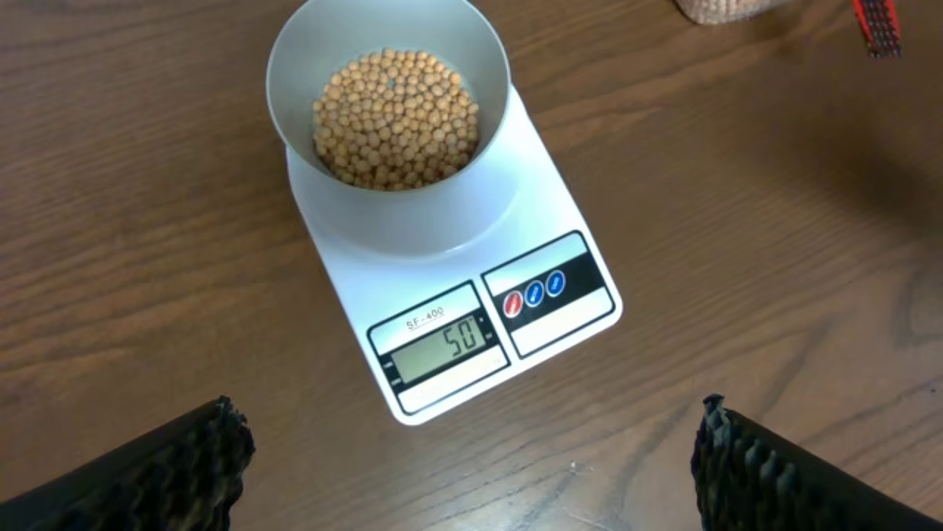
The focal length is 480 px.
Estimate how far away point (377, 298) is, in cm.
27.5
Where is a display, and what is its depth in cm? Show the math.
Position in the image: (453, 341)
Edges: (396, 368), (479, 329)
Span in the image = sqrt((479 - 396)**2 + (368 - 329)**2) = 92 px
Actual span ~ 5.2 cm
Distance = focal length * actual span / span in the image = 480 * 5.2 / 92 = 27.1 cm
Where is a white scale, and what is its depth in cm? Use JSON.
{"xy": [466, 311], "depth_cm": 28.1}
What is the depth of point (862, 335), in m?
0.32
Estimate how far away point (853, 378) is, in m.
0.31
